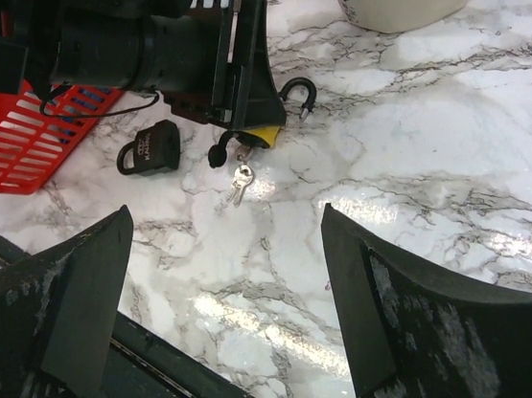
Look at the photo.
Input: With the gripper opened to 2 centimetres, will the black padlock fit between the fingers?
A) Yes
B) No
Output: B)
